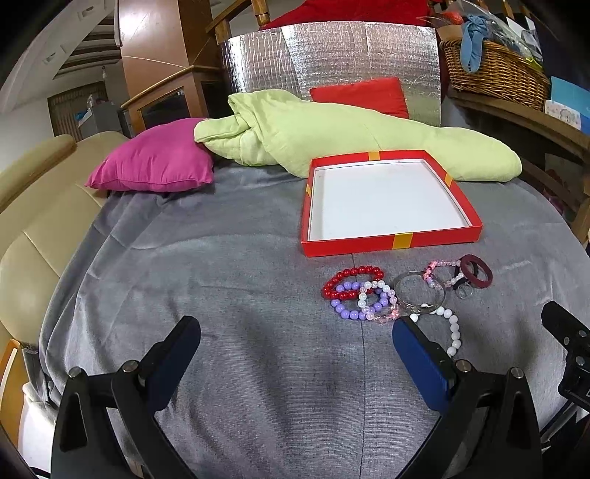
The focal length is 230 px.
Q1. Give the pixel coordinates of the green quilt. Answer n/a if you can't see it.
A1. [331, 137]

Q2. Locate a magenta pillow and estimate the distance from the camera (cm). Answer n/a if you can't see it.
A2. [155, 162], 47.5 centimetres

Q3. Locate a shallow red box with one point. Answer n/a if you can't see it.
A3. [391, 240]

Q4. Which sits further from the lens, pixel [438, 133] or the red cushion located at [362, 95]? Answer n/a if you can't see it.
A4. The red cushion located at [362, 95].

